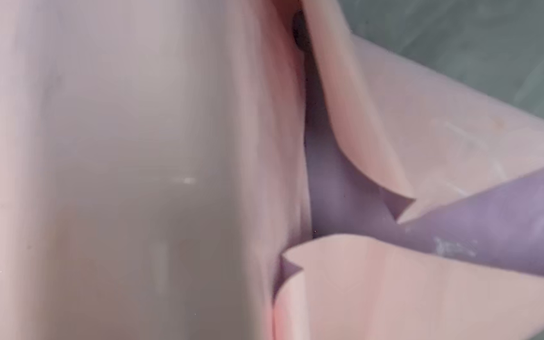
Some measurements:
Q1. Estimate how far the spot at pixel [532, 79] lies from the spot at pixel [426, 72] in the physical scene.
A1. roughly 0.024 m

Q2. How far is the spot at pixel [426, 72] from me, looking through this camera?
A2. roughly 0.133 m

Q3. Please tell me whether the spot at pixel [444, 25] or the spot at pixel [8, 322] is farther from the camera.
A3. the spot at pixel [444, 25]

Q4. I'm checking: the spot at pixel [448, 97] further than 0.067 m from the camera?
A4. yes

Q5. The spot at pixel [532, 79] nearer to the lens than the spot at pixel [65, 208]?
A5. no

